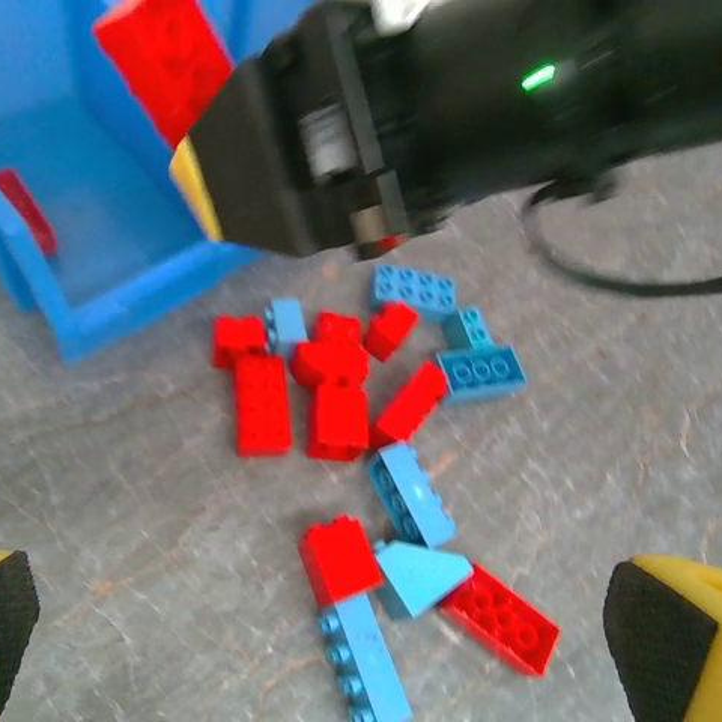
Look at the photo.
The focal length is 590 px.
Operator: Trimming the picture from its left side, which would disappear sooner: the light blue slope brick at (357,650) or the red lego at (483,605)?
Robot: the light blue slope brick
Operator: Would a right-to-left scan of this photo reach the light blue slope brick at (357,650) before the red lego at (483,605)?
Robot: no
